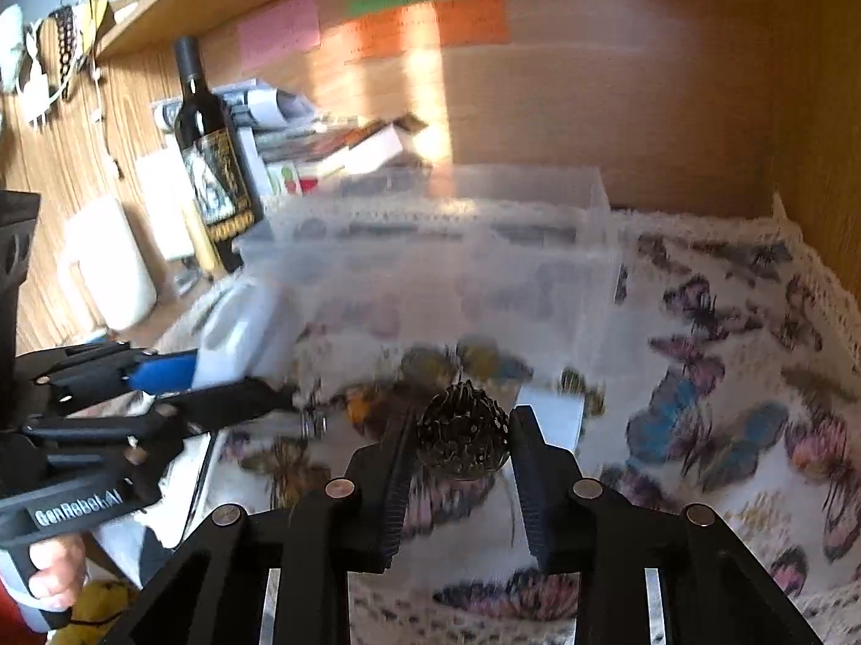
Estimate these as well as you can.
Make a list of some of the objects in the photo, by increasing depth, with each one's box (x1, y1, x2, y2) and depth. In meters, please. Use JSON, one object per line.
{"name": "dark wine bottle", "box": [174, 36, 263, 273], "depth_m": 0.281}
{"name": "clear plastic box", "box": [234, 166, 620, 370], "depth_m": 0.313}

